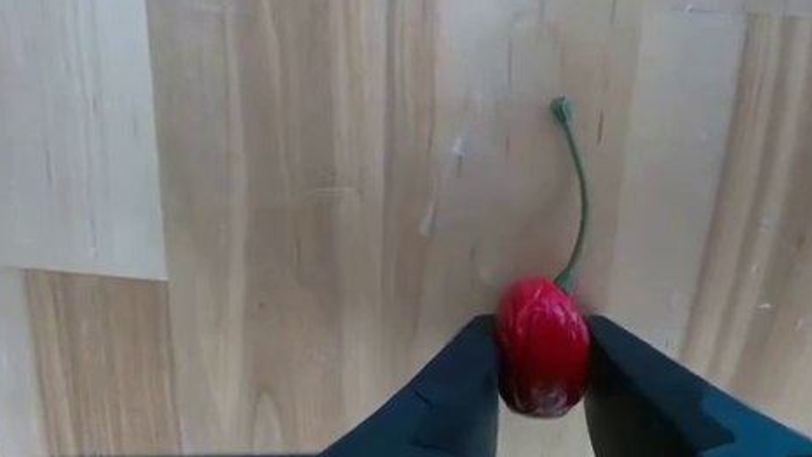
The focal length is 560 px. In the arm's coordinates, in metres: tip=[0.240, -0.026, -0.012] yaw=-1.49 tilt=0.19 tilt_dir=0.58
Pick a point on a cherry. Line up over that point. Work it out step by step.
Cherry: at (542, 346)
Spot straight below the gripper: (544, 338)
Offset right in the image: about -0.001 m
Offset up in the image: about 0.004 m
Image right, in the arm's axes = (cos(yaw), sin(yaw)) = (cos(-1.49), sin(-1.49)) = (0.081, -0.997)
Image up, in the arm's axes = (-sin(yaw), cos(yaw)) = (0.997, 0.081)
Move = offset right * image right + offset up * image up = -0.001 * (0.081, -0.997) + 0.004 * (0.997, 0.081) = (0.004, 0.001) m
Goal = tip + move = (0.240, -0.026) + (0.004, 0.001) = (0.244, -0.025) m
Length of the move = sqrt(0.004^2 + 0.001^2) = 0.004 m
Lined up to begin with (within 0.02 m)? 0.004 < 0.02, so yes
